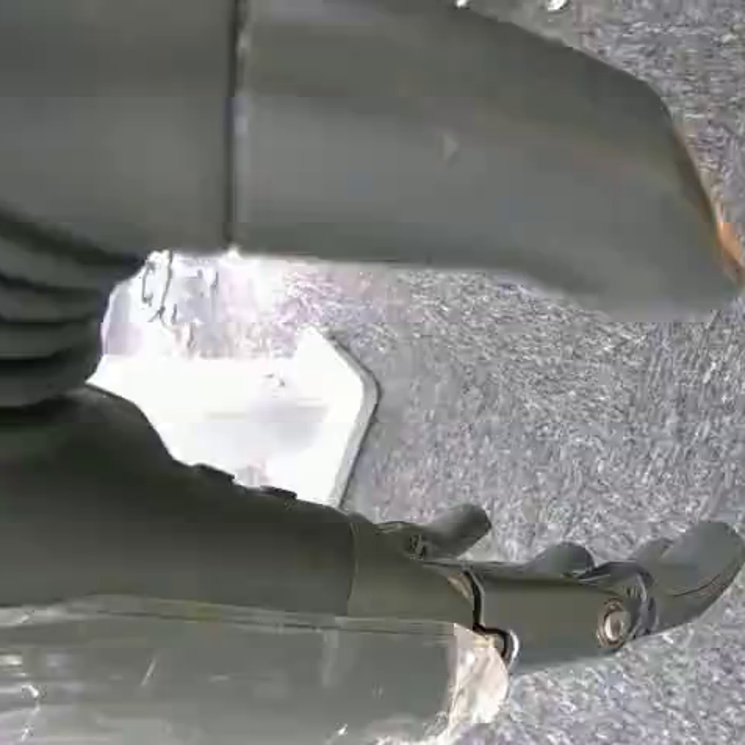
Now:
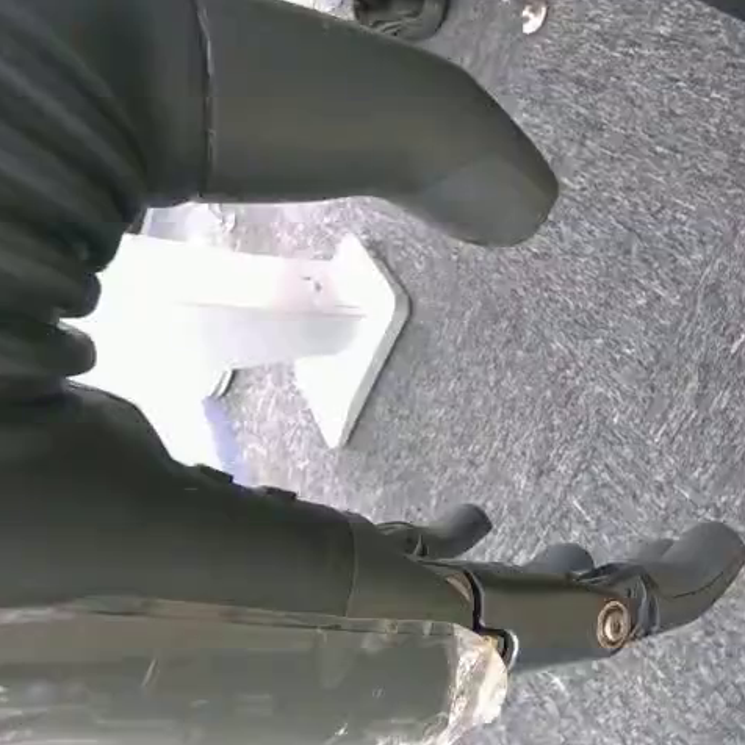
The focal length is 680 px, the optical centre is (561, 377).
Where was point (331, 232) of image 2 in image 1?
[289, 330]
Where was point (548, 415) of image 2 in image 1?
[532, 475]
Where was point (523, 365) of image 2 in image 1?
[500, 430]
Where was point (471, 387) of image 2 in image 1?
[450, 460]
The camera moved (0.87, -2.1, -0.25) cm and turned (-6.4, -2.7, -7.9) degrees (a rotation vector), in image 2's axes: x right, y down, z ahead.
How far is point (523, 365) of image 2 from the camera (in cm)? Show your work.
Match in image 1: (500, 430)
Lens distortion: small
With the camera's turn undone = (500, 430) rotated by (6.4, 2.7, 7.9) degrees = (531, 347)
Parallax in y = 347 − 365 = -18 px
Pixels from centre = 347 − 377 = -30 px
Depth = (focal length × move down − pixels from centre × move ahead) / parallax = (680 × (-2.1) − (-30) × (-0.25)) / (-18) = (-1428 − 7.5) / (-18) = -1435.5 / (-18) = 79.8 cm
